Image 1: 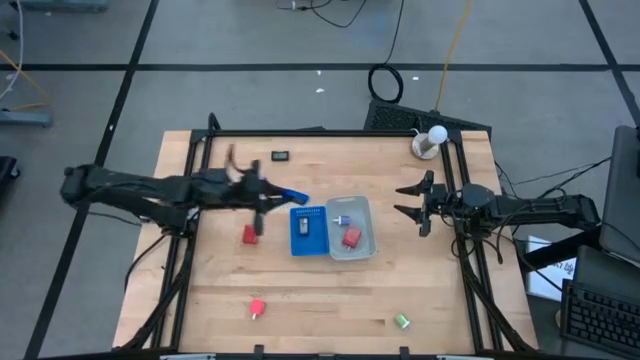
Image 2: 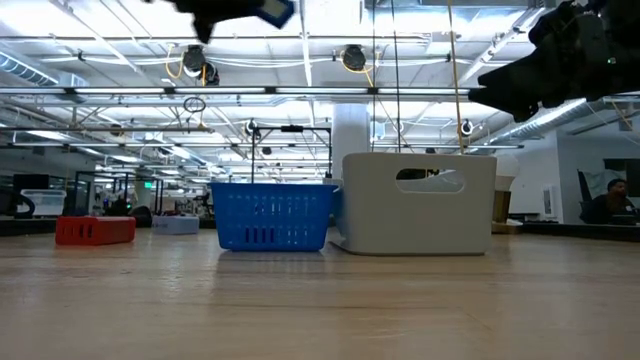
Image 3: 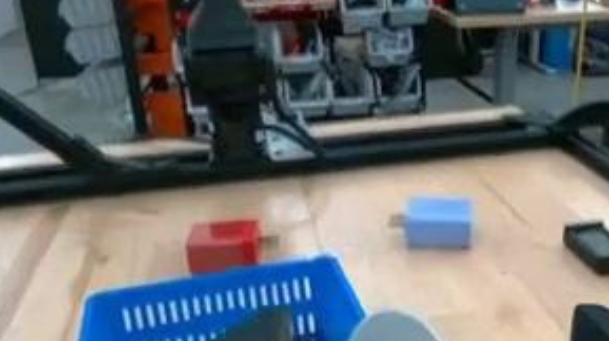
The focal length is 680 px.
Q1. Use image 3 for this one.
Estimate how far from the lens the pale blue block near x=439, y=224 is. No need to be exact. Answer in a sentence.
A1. It's about 548 mm away.

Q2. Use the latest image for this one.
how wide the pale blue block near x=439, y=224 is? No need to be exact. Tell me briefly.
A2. Looks like 58 mm.

